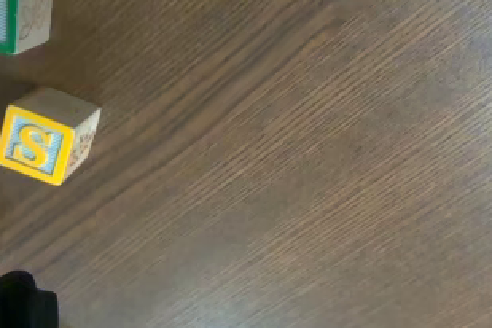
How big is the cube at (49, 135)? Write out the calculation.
Real size ≈ 3.8 cm
Edge pixels: (5, 120), (90, 149)
Size in the image = sqrt((90 - 5)^2 + (149 - 120)^2) = 90 px
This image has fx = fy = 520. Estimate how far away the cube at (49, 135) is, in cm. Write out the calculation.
Depth = focal length * real size / size in the image = 520 * 3.8 / 90 = 22.0 cm
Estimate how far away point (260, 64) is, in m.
0.242
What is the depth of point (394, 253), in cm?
27.5
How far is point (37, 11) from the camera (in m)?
0.223
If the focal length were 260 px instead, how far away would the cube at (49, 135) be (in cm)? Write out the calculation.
Depth = focal length * real size / size in the image = 260 * 3.8 / 90 = 11.0 cm
